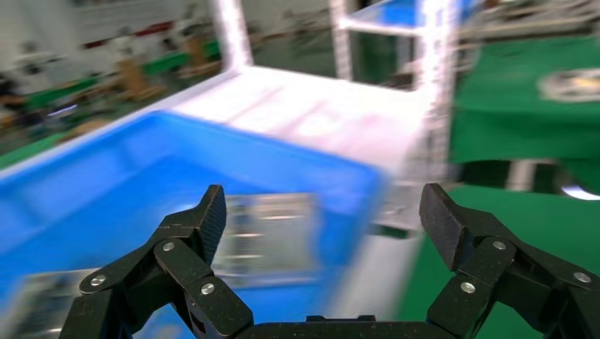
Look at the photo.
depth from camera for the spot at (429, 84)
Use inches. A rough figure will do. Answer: ~22 in.
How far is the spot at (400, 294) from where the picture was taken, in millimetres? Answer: ~530 mm.
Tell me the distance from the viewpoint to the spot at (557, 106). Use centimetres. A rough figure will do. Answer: ~103 cm.
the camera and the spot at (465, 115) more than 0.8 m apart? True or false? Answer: True.
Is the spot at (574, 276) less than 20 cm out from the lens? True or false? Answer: True.
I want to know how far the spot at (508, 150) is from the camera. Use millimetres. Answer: ~1119 mm.
